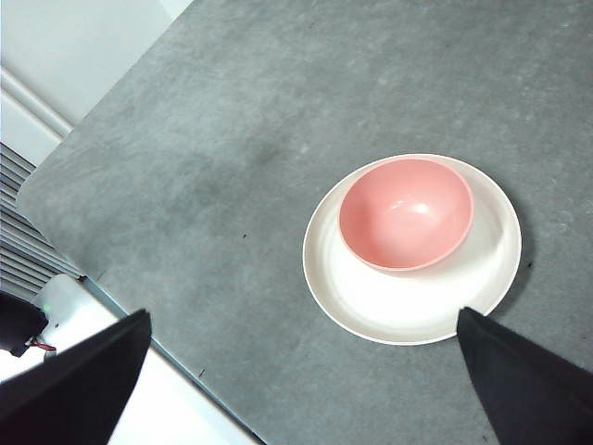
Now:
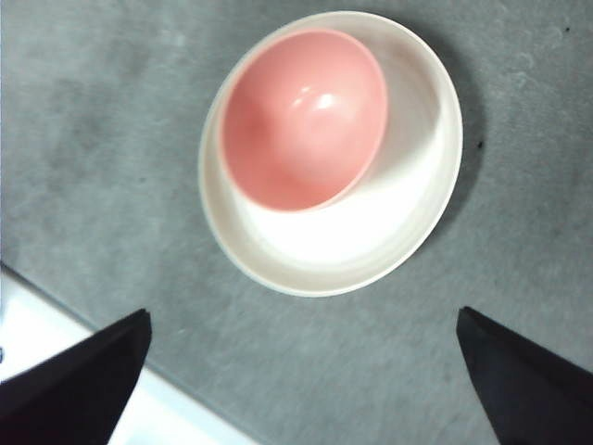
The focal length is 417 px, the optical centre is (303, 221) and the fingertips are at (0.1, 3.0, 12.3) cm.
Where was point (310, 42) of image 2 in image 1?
[419, 166]
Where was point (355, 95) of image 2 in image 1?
[445, 208]
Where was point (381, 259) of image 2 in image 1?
[442, 329]
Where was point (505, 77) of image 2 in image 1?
[551, 224]
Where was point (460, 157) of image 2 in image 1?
[517, 267]
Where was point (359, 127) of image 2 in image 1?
[442, 229]
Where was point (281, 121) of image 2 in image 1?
[380, 214]
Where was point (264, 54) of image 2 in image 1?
[385, 165]
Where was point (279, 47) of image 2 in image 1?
[395, 164]
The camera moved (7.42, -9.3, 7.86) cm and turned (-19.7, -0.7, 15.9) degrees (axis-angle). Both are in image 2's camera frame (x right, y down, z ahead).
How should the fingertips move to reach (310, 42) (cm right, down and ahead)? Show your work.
In image 1: (419, 166)
Lens distortion: small
Without the rotation = (419, 166) rotated by (19.7, 0.7, -15.9) degrees = (396, -29)
Disparity in x = 396 − 310 = 86 px
Pixels from centre = 396 − 303 = 93 px
Depth = (focal length × move right − pixels from centre × move ahead) ÷ disparity = (417 × 7.42 − 93 × 7.86) ÷ 86 = (3094.14 − 730.98) ÷ 86 = 2363.16 ÷ 86 = 27.5 cm
Right of the camera = (x − centre x) × depth ÷ focal length = (310 − 303) × 27.5 ÷ 417 = 0.5 cm
Down from the camera = (y − centre y) × depth ÷ focal length = (42 − 221) × 27.5 ÷ 417 = -11.8 cm
From the fingertips = (right, down, depth) − fingertips = (0.5, -11.8, 27.5) − (0.1, 3.0, 12.3) = (0.4, -14.8, 15.2) cm
Between the fingers? no
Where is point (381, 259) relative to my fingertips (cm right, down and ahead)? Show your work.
In image 1: (442, 329)
Lens distortion: small
Without the rotation = (442, 329) rotated by (19.7, 0.7, -15.9) degrees = (450, 143)
Disparity in y = 143 − 259 = -116 px
Pixels from centre = 143 − 221 = -78 px
Depth = (focal length × move down − pixels from centre × move ahead) ÷ disparity = (417 × (-9.3) − (-78) × 7.86) ÷ (-116) = (-3878.1 − (-613.08)) ÷ (-116) = -3265.02 ÷ (-116) = 28.1 cm
Right of the camera = (x − centre x) × depth ÷ focal length = (381 − 303) × 28.1 ÷ 417 = 5.3 cm
Down from the camera = (y − centre y) × depth ÷ focal length = (259 − 221) × 28.1 ÷ 417 = 2.6 cm
From the fingertips = (right, down, depth) − fingertips = (5.3, 2.6, 28.1) − (0.1, 3.0, 12.3) = (5.2, -0.4, 15.8) cm
Between the fingers? no
